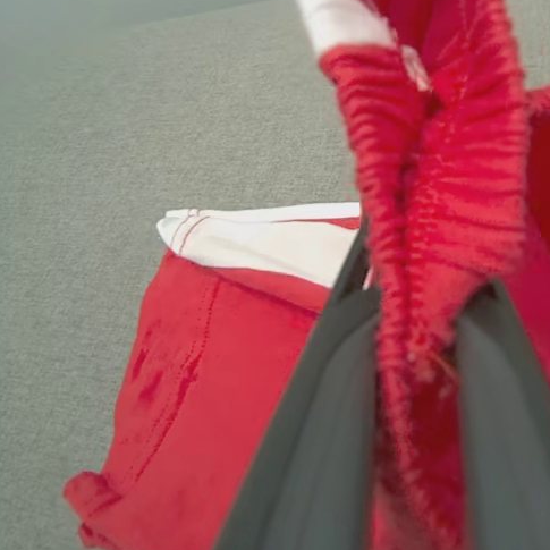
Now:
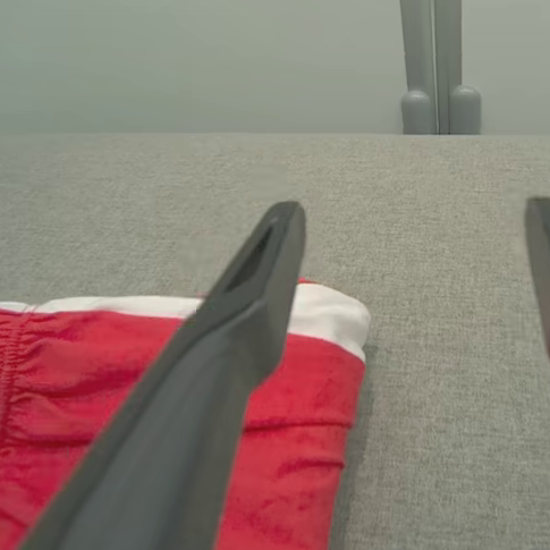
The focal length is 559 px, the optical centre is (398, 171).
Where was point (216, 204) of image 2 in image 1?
[308, 79]
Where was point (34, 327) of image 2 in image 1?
moved
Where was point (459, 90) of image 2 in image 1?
out of view
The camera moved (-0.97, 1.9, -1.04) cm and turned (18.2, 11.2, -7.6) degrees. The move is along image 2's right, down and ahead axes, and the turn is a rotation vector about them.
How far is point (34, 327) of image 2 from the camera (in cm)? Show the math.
Same point in image 1: it moved, so can't triangulate
Depth by eye ≈ 18.3 cm
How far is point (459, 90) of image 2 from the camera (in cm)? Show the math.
Same point in image 1: out of view, so can't triangulate
Depth by eye ≈ 70.3 cm
